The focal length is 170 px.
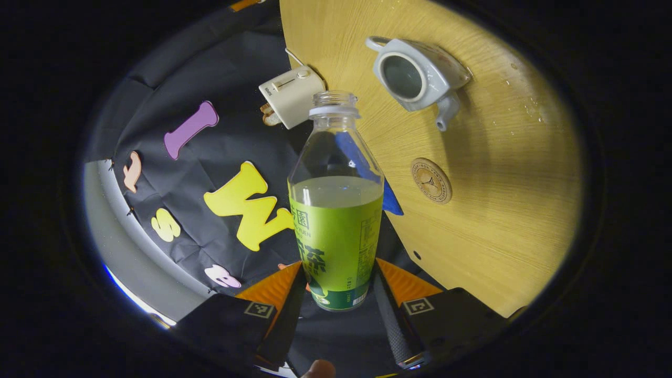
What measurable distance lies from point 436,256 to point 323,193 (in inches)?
24.28

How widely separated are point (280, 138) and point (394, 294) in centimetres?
59.2

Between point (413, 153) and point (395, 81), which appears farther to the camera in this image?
point (413, 153)

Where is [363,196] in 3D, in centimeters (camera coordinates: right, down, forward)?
(1.4, 0.3, 8.7)

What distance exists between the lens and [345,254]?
93mm

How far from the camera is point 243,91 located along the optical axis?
0.467m

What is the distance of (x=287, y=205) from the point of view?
0.600m

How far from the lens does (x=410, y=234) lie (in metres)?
0.611

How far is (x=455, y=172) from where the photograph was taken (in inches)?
8.37

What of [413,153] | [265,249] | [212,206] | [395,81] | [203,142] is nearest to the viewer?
[395,81]

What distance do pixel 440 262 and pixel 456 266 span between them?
0.121 meters

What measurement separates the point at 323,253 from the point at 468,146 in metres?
0.221

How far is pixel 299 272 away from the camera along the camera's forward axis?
117 millimetres

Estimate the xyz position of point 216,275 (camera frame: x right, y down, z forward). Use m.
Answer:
(-0.685, 0.546, 0.648)

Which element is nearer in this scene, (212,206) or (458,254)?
(458,254)

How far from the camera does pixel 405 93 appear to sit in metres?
0.103

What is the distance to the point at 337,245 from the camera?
9.0 centimetres

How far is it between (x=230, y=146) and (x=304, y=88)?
39.2 centimetres

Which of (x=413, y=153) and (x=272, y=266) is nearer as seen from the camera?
(x=413, y=153)

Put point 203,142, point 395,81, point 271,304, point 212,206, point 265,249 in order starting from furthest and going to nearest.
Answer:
point 265,249 → point 212,206 → point 203,142 → point 395,81 → point 271,304

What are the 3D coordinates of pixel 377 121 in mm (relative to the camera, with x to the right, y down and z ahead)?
(92, -174, 326)

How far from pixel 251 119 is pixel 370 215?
622mm

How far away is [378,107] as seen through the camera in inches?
11.22
